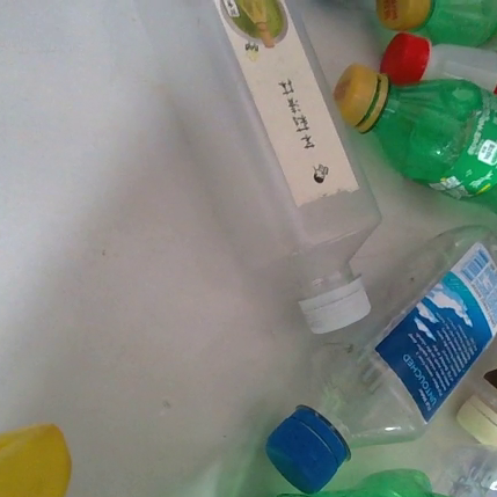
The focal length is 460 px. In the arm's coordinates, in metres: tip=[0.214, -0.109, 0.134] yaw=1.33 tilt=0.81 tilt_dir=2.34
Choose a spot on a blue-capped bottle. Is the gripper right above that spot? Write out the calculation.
Blue-capped bottle: at (385, 375)
Where the gripper would land: (161, 410)
Gap right in the picture ≈ 0.080 m
Gap up in the picture ≈ 0.013 m
Picture right, in the arm's axes = (cos(yaw), sin(yaw)) = (cos(1.33), sin(1.33)) = (0.238, 0.971)
Picture up, in the arm's axes = (-sin(yaw), cos(yaw)) = (-0.971, 0.238)
Move = gap right × picture right + gap up × picture up = 0.080 × (0.238, 0.971) + 0.013 × (-0.971, 0.238) = (0.006, 0.081) m
Target = tip + move = (0.214, -0.109) + (0.006, 0.081) = (0.220, -0.028) m
Length of the move = √(0.006² + 0.081²) = 0.081 m
Lined up (within 0.02 m)? 0.081 ≥ 0.02, so no
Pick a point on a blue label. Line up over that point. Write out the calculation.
Blue label: at (444, 335)
Where the gripper would land: (161, 410)
Gap right in the picture ≈ 0.112 m
Gap up in the picture ≈ 0.032 m
Picture right, in the arm's axes = (cos(yaw), sin(yaw)) = (cos(1.33), sin(1.33)) = (0.238, 0.971)
Picture up, in the arm's axes = (-sin(yaw), cos(yaw)) = (-0.971, 0.238)
Move = gap right × picture right + gap up × picture up = 0.112 × (0.238, 0.971) + 0.032 × (-0.971, 0.238) = (-0.004, 0.116) m
Target = tip + move = (0.214, -0.109) + (-0.004, 0.116) = (0.210, 0.007) m
Length of the move = √((-0.004)² + 0.116²) = 0.116 m
Already lined up (within 0.02 m)? 0.116 ≥ 0.02, so no
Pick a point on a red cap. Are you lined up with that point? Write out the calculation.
Red cap: at (406, 58)
Where the gripper would land: (161, 410)
Gap right in the picture ≈ 0.124 m
Gap up in the picture ≈ 0.193 m
Picture right, in the arm's axes = (cos(yaw), sin(yaw)) = (cos(1.33), sin(1.33)) = (0.238, 0.971)
Picture up, in the arm's axes = (-sin(yaw), cos(yaw)) = (-0.971, 0.238)
Move = gap right × picture right + gap up × picture up = 0.124 × (0.238, 0.971) + 0.193 × (-0.971, 0.238) = (-0.158, 0.166) m
Target = tip + move = (0.214, -0.109) + (-0.158, 0.166) = (0.056, 0.057) m
Length of the move = √((-0.158)² + 0.166²) = 0.229 m
Lined up (within 0.02 m)? 0.229 ≥ 0.02, so no
